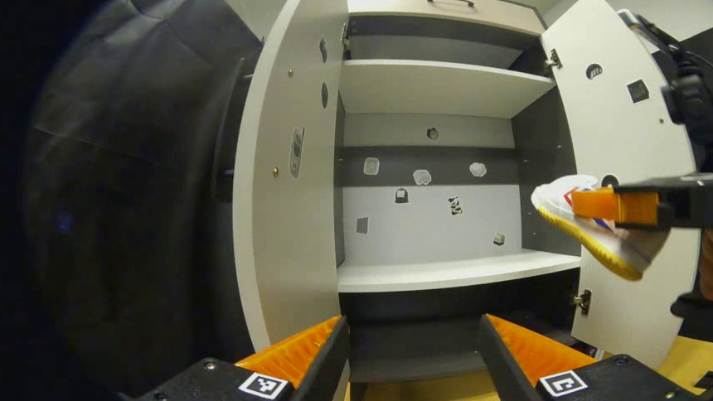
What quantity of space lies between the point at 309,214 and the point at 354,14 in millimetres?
543

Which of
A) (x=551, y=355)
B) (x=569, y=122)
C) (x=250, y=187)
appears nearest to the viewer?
(x=551, y=355)

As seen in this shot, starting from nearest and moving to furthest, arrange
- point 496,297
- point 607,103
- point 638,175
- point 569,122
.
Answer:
point 638,175
point 607,103
point 569,122
point 496,297

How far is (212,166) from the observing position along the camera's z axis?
0.766 metres

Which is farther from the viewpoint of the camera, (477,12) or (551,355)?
(477,12)

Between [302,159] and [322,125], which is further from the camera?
[322,125]

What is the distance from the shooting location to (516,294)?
0.626m

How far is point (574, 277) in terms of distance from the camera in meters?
0.391

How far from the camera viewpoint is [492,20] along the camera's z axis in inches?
17.47

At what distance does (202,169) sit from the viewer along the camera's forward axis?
0.712 m

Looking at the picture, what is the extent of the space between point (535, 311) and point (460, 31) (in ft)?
2.838

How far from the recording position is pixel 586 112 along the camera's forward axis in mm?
342

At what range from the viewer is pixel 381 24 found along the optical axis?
0.512 meters

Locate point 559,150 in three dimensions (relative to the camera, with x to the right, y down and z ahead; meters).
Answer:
(0.453, -0.135, 0.464)

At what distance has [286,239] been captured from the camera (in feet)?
0.697

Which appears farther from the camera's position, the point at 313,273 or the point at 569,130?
the point at 569,130

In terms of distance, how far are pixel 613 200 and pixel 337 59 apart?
46.7cm

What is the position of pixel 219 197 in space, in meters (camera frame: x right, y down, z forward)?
(-0.457, -0.011, 0.793)

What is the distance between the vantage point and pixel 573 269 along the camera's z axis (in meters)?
0.398

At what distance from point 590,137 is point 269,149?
0.532 meters

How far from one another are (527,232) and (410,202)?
1.158 ft

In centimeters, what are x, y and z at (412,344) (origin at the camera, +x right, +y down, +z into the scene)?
(10.2, 34.7, 47.7)

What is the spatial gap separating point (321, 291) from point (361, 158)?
499 millimetres
